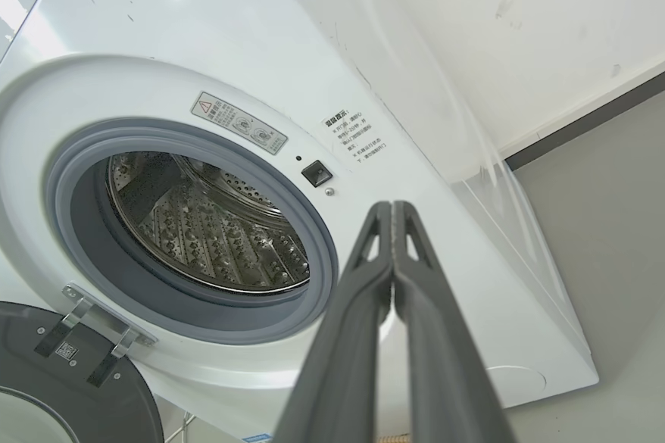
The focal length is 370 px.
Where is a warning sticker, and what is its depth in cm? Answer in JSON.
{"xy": [211, 109], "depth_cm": 32.8}
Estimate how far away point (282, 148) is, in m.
0.345
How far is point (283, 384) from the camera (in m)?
0.553
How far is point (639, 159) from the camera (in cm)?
75.1
